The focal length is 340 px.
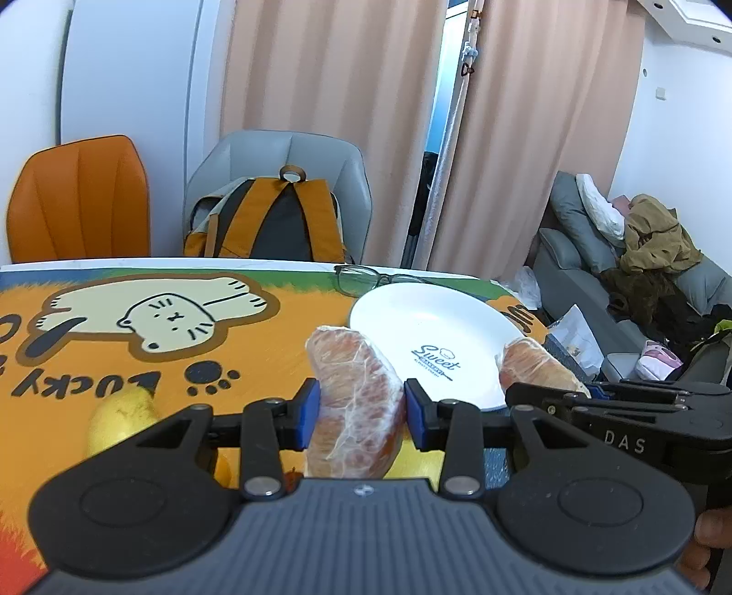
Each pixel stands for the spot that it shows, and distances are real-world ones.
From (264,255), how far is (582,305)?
5.344 feet

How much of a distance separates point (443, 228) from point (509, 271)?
2.124 feet

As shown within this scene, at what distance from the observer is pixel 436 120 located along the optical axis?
149.2cm

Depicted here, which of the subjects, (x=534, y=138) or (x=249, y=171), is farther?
(x=534, y=138)

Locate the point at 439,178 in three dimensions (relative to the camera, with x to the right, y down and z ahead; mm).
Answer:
(377, -624, 1563)

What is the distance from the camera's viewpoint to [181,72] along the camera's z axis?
719 millimetres

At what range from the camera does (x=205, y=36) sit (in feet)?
2.221

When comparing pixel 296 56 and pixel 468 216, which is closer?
pixel 296 56

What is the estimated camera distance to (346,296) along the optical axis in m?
0.449

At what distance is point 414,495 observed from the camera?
5.7 centimetres

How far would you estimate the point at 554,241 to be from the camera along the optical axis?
1793 mm

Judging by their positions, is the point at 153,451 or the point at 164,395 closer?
the point at 153,451

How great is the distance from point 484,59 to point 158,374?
1735 mm

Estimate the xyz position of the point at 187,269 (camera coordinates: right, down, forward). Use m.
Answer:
(-0.253, -0.052, 0.442)

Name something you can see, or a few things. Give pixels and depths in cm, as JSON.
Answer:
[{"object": "white plate", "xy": [412, 321], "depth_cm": 40.1}, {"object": "peeled pomelo wedge", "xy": [352, 394], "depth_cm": 13.9}, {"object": "yellow apple", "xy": [124, 417], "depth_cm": 17.2}]

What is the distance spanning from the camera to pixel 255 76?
114.2cm

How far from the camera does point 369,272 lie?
0.507m

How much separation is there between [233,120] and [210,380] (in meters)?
1.342
